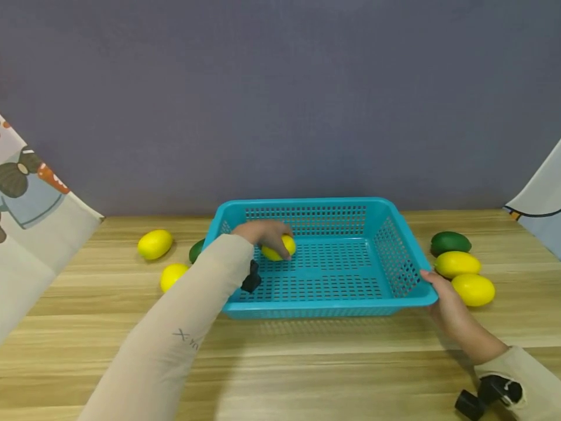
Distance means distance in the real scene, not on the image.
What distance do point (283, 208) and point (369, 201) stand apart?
17.7 centimetres

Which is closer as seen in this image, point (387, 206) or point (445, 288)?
point (445, 288)

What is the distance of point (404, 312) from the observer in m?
0.45

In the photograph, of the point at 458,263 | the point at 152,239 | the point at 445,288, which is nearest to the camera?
the point at 445,288

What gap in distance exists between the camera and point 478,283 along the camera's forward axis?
439 millimetres

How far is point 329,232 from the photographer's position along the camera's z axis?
59.1 centimetres

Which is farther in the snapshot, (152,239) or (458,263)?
(152,239)

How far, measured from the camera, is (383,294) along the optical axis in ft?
1.57

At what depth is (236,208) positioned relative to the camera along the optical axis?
0.55m

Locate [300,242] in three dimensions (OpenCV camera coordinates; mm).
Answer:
(44, 78, 592)

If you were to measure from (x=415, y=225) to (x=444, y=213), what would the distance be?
11.5cm

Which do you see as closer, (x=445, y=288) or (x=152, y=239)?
(x=445, y=288)

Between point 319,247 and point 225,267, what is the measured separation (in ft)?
0.90

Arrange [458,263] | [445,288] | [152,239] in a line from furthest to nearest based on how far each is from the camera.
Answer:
[152,239]
[458,263]
[445,288]

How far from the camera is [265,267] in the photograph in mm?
541

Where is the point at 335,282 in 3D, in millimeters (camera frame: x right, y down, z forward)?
(104, 149, 506)

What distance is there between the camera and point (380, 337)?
1.382 ft

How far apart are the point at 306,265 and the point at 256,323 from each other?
156 mm

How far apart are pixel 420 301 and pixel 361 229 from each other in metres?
0.23

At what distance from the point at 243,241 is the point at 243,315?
0.14 m

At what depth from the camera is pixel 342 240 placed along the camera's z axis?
591 millimetres

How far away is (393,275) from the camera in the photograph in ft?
1.55

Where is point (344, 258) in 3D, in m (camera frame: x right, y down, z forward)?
(0.132, 0.109, 0.553)
